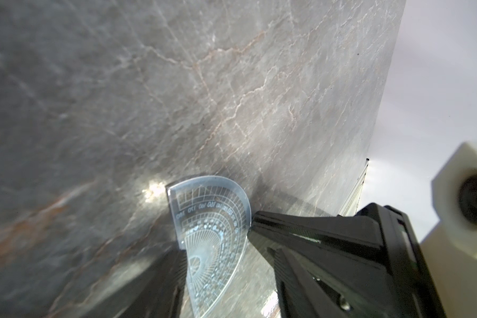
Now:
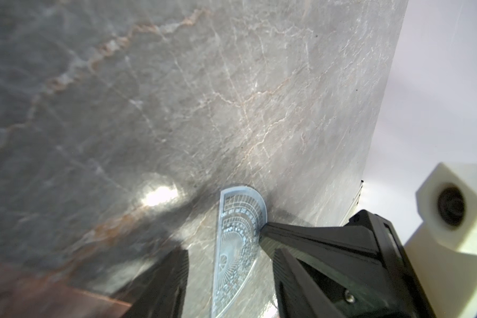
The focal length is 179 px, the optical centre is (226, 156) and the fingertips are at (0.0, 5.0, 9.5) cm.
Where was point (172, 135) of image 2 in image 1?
[79, 108]
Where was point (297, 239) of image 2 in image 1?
[287, 235]
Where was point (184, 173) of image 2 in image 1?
[113, 161]
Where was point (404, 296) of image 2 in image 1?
[412, 308]
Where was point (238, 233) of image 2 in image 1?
[211, 229]
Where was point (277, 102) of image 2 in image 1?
[250, 65]
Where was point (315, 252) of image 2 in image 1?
[307, 251]
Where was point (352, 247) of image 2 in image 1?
[353, 241]
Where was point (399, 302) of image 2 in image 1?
[403, 316]
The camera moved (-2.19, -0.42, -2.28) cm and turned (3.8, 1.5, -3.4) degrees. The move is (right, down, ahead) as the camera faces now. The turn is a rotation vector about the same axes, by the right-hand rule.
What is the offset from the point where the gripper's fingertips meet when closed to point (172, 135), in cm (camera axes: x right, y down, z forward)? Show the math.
Same point in image 1: (79, 108)
Lens distortion: small
Without the rotation = (79, 108) rotated by (-3.8, -1.5, 3.4) degrees = (76, 111)
Disparity in x = 76 - 172 = -96 px
Pixels from centre = 76 - 226 = -150 px
Depth = (focal length * move right - pixels from centre * move ahead) / disparity = (179 * (-2.19) - (-150) * (-2.28)) / (-96) = (-392.01 - 342) / (-96) = -734.01 / (-96) = 7.6 cm
Right of the camera = (x - centre x) * depth / focal length = (172 - 226) * 7.6 / 179 = -2.3 cm
Down from the camera = (y - centre y) * depth / focal length = (135 - 156) * 7.6 / 179 = -0.9 cm
Offset = (right, down, depth) - fingertips = (-2.3, -0.9, 7.6) - (0.0, 5.0, 9.5) = (-2.3, -5.9, -1.9) cm
Between the fingers? no
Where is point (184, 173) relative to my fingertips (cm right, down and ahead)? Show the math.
Same point in image 1: (113, 161)
Lens distortion: small
Without the rotation = (113, 161) rotated by (-3.8, -1.5, 3.4) degrees = (106, 166)
Disparity in x = 106 - 184 = -78 px
Pixels from centre = 106 - 226 = -120 px
Depth = (focal length * move right - pixels from centre * move ahead) / disparity = (179 * (-2.19) - (-120) * (-2.28)) / (-78) = (-392.01 - 273.6) / (-78) = -665.61 / (-78) = 8.5 cm
Right of the camera = (x - centre x) * depth / focal length = (184 - 226) * 8.5 / 179 = -2.0 cm
Down from the camera = (y - centre y) * depth / focal length = (173 - 156) * 8.5 / 179 = 0.8 cm
Offset = (right, down, depth) - fingertips = (-2.0, 0.8, 8.5) - (0.0, 5.0, 9.5) = (-2.0, -4.2, -1.0) cm
Between the fingers? no
